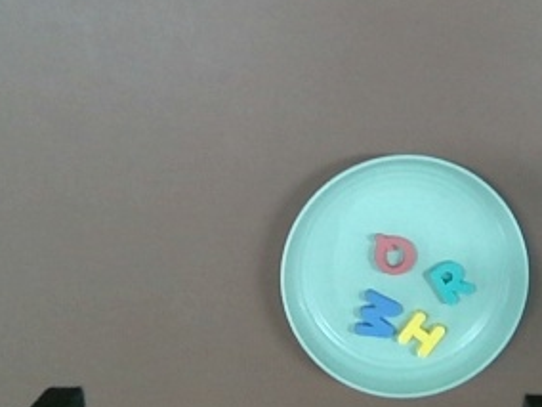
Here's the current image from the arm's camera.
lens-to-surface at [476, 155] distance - 59.6 centimetres
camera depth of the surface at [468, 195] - 59.1 centimetres
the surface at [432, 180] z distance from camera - 59.4 centimetres
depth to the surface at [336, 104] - 59.8 centimetres
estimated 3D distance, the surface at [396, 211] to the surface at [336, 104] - 10.0 centimetres
